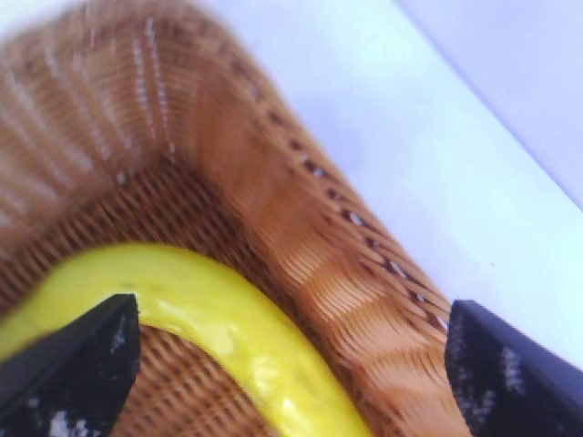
In three-dimensional space, how far apart are the spot at (x=504, y=198) and the spot at (x=120, y=343)? Roughly is fine.
About 25 centimeters.
Would the spot at (x=231, y=308) be more than 36 centimeters from the camera in this shot?
No.
the depth at the spot at (x=504, y=198)? Roughly is fine.
About 29 centimeters.
i need the depth for the spot at (x=81, y=222)
Roughly is fine.
About 22 centimeters.
Seen from the camera, which is farther off, the spot at (x=120, y=343) or the spot at (x=414, y=411)?
The spot at (x=414, y=411).
